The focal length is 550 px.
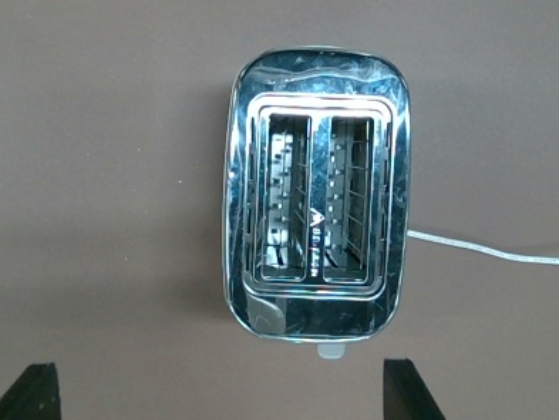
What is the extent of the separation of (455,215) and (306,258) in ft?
0.847

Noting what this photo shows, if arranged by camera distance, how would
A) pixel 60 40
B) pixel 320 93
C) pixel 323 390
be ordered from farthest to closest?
pixel 323 390, pixel 60 40, pixel 320 93

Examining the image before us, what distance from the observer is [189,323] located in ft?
2.152

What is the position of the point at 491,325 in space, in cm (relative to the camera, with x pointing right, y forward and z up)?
(25.0, 67.1, -13.6)

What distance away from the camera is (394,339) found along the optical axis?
0.668 meters

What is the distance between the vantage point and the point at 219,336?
659 millimetres

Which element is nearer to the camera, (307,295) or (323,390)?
(307,295)

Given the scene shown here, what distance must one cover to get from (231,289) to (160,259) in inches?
7.69

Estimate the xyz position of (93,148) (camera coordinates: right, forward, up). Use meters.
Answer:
(-0.216, 0.627, 0.071)

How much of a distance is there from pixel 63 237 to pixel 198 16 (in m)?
0.301

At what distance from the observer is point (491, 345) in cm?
67.4

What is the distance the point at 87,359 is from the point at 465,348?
0.449 m

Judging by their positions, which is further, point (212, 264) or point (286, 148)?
point (212, 264)

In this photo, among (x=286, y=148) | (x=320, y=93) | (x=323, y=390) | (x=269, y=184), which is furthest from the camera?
(x=323, y=390)

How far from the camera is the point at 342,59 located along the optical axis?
45.8 cm

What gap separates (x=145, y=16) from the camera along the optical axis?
612mm

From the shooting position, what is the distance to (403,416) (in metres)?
0.133

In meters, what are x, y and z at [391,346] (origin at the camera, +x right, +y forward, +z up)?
(0.132, 0.669, -0.161)

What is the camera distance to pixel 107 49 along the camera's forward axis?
61.5cm

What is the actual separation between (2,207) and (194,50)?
28.9 cm

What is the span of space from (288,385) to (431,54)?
1.385ft

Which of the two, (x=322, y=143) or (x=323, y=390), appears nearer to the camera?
(x=322, y=143)

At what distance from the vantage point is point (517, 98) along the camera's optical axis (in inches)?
25.25
